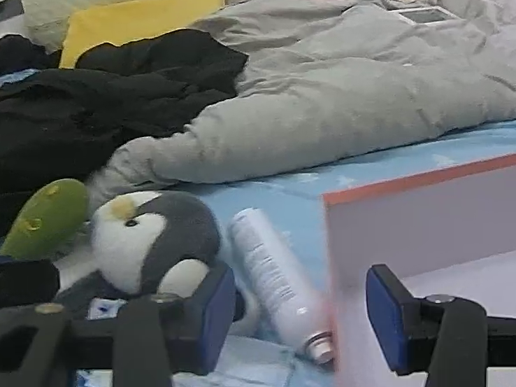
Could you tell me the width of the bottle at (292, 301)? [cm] ~5.2 cm
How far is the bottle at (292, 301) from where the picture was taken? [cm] ~45.8 cm
